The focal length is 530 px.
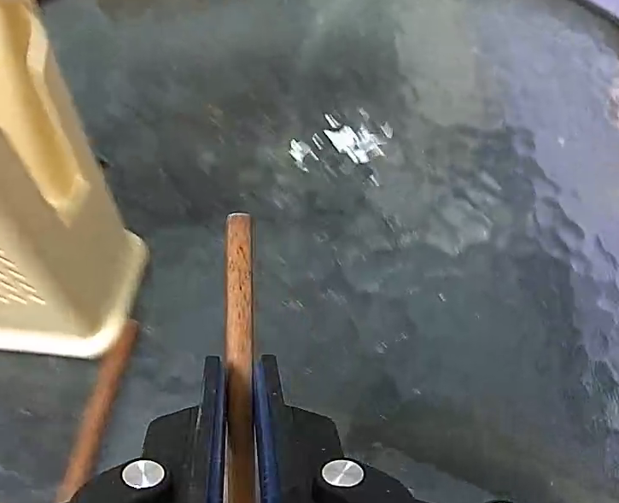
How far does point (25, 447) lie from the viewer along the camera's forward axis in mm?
171

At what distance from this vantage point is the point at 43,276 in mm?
159

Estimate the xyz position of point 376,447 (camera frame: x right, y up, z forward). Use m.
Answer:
(0.023, -0.063, 0.162)

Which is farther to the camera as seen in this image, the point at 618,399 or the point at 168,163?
the point at 168,163

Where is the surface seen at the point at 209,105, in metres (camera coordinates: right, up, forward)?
(-0.058, 0.087, 0.300)

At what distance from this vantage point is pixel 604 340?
174 millimetres

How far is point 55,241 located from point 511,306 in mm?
165

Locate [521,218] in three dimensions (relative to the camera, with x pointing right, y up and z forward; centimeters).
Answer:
(9.3, 1.4, 21.6)

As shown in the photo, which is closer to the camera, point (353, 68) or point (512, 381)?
point (512, 381)

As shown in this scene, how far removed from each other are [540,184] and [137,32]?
1.104 feet

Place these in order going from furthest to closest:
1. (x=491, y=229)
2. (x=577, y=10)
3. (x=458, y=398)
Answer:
(x=577, y=10), (x=491, y=229), (x=458, y=398)

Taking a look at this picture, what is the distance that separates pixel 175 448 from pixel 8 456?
0.130m

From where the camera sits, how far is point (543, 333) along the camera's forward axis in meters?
0.180

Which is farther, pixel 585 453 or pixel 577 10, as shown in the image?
pixel 577 10

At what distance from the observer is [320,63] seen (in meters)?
0.316

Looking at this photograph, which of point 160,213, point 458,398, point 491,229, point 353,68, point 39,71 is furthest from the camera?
point 353,68

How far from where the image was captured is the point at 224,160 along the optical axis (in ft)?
0.869

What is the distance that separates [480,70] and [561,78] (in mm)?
51

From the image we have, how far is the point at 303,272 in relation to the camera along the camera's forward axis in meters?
0.213

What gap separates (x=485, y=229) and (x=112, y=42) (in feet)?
1.103

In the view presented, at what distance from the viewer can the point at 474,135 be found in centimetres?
25.4

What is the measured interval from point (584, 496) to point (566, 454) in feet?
0.053

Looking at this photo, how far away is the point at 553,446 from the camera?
6.03 inches
